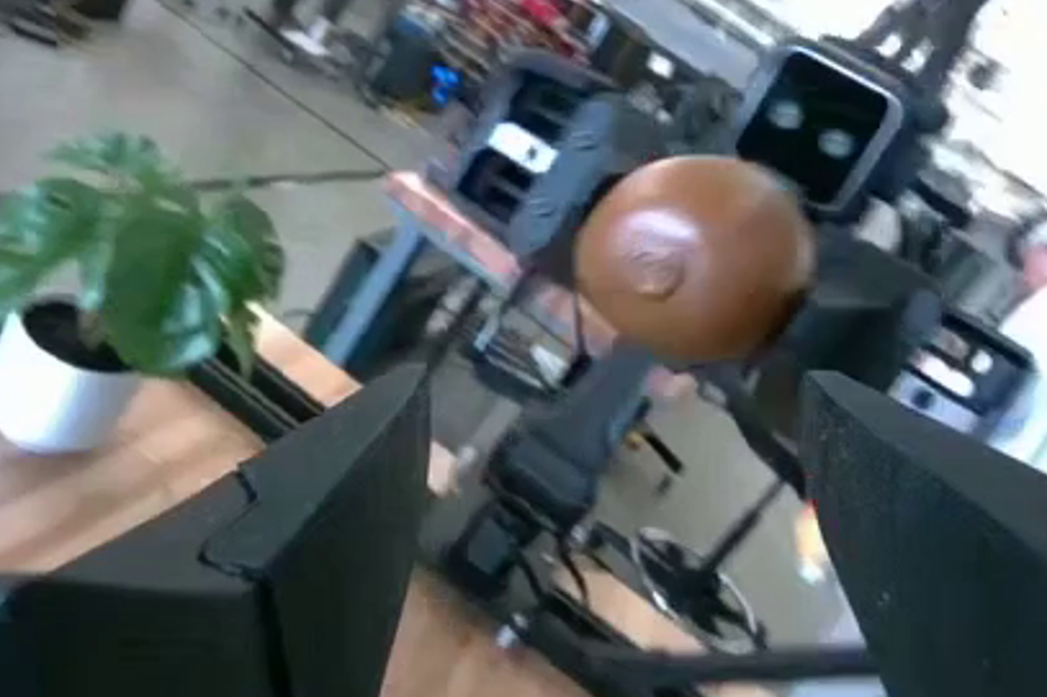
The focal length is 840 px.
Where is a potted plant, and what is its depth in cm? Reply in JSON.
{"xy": [173, 258], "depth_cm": 48.8}
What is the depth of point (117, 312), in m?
0.469
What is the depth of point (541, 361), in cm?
289.4
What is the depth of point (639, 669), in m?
0.670
